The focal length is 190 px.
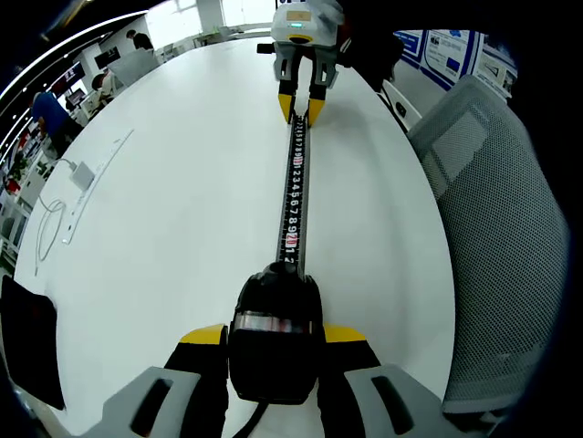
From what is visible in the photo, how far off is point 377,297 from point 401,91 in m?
0.620

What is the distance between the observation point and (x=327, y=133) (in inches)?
10.61

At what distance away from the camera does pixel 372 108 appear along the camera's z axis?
33.2 centimetres

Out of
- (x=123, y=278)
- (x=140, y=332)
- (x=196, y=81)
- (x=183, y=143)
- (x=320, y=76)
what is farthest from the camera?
(x=196, y=81)

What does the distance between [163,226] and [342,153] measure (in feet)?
0.797

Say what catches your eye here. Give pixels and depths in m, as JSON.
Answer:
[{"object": "chunky black tape measure case", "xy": [276, 333], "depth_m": 0.068}]

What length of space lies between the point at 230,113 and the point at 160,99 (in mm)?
330

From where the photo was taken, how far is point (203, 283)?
0.160m

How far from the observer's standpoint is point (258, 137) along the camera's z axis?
0.261 meters

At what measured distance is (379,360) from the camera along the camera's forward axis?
12.7 centimetres

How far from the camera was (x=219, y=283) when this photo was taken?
0.161 meters

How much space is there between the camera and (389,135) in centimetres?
28.2

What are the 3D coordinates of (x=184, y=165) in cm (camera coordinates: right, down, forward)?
(-14.8, -7.7, 23.6)

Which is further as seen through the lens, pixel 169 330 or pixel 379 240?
pixel 379 240

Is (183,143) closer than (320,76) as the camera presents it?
No

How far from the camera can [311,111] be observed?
0.249m

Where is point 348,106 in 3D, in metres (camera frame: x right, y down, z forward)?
(0.115, -0.223, 0.325)

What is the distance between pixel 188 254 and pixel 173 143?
0.686 feet
